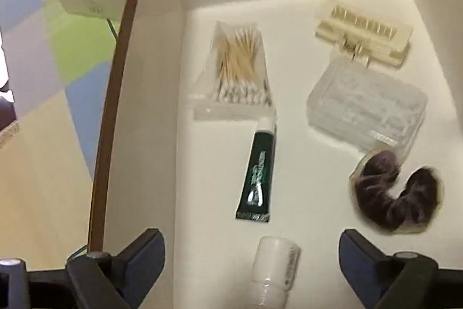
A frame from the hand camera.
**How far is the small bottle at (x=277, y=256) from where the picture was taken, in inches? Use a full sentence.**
The depth of the small bottle at (x=277, y=256) is 10.1 inches.

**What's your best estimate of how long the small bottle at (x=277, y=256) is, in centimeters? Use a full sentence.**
The actual length of the small bottle at (x=277, y=256) is close to 4.8 centimeters.

